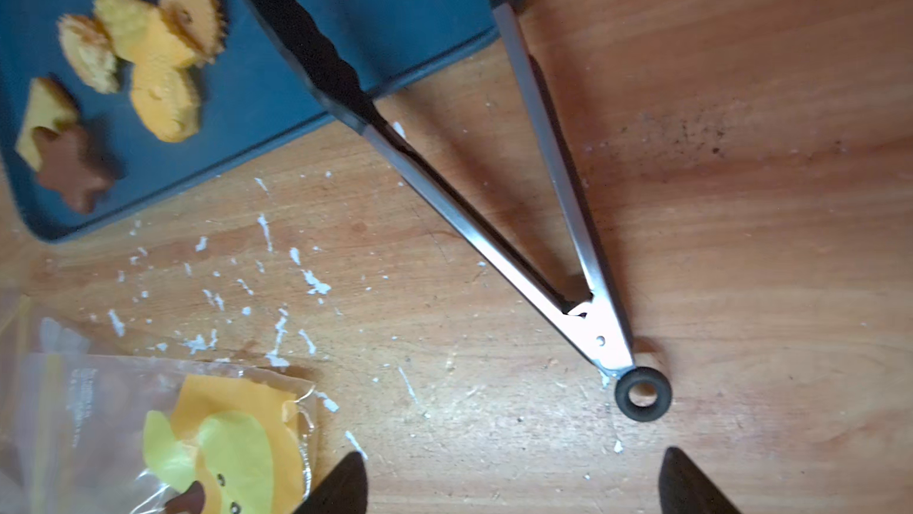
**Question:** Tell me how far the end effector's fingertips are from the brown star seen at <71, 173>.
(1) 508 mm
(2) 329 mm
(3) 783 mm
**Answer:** (2)

